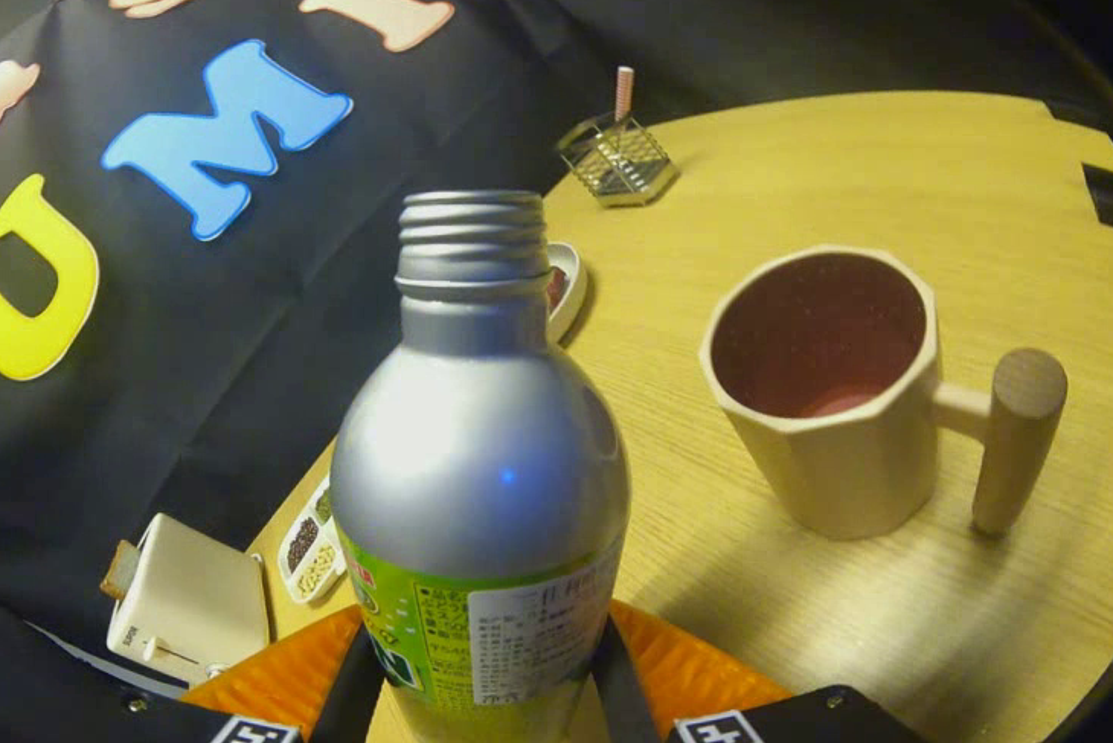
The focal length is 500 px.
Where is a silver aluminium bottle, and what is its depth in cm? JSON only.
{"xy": [477, 458], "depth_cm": 8.2}
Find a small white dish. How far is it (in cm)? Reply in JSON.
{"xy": [566, 257], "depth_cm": 40.7}
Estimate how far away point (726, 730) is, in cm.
6.5
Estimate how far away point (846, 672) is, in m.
0.107
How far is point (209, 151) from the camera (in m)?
0.549
